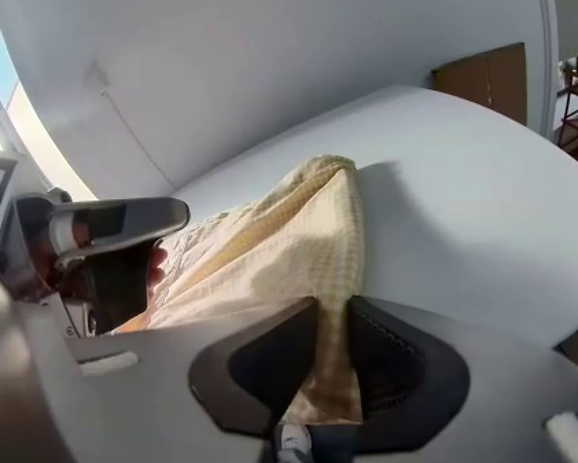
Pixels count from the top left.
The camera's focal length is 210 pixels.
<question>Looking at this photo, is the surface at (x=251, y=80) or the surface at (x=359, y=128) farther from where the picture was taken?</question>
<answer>The surface at (x=251, y=80).</answer>
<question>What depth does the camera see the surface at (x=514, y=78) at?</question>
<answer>0.415 m.</answer>
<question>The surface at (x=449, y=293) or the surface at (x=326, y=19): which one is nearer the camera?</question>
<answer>The surface at (x=449, y=293).</answer>
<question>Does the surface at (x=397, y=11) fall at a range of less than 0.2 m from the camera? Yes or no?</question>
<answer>No.</answer>
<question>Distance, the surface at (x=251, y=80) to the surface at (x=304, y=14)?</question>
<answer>0.259 m.</answer>
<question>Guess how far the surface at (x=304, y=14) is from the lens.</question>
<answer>0.411 m.</answer>
